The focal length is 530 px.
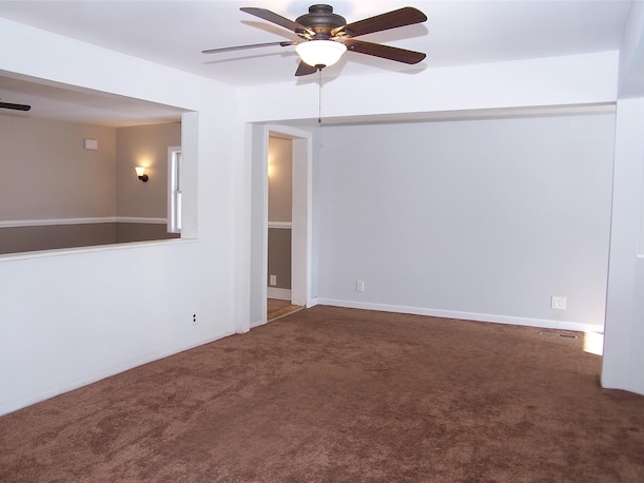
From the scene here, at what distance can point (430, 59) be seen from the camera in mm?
3844

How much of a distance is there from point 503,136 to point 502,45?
222 cm

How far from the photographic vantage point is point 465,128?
5723 mm

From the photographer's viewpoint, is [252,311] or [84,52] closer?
[84,52]

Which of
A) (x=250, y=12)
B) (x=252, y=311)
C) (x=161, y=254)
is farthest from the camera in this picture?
(x=252, y=311)

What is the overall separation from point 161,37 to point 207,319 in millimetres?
2470

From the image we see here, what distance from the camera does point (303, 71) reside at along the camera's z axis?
331 centimetres

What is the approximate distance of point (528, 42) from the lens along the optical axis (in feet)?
11.2

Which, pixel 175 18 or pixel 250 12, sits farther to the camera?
pixel 175 18

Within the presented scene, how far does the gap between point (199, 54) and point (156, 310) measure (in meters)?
2.03

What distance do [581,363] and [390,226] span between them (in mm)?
2518

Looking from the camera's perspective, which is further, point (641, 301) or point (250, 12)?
point (641, 301)

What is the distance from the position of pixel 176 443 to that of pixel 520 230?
4.13 metres

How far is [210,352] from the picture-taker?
4503 mm

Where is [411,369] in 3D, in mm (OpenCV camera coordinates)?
(705, 1007, 4144)

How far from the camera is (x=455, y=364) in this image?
429 centimetres

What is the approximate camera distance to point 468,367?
4.22 meters

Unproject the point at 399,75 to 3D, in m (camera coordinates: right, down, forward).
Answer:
(0.62, -1.33, 4.21)

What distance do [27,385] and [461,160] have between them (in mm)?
4539

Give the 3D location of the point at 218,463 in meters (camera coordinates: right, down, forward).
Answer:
(-0.52, 1.12, 2.65)

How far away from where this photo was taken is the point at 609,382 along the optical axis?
12.5ft

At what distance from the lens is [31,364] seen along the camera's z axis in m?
3.33

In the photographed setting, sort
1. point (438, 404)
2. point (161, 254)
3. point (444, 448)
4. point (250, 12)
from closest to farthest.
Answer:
point (250, 12) → point (444, 448) → point (438, 404) → point (161, 254)
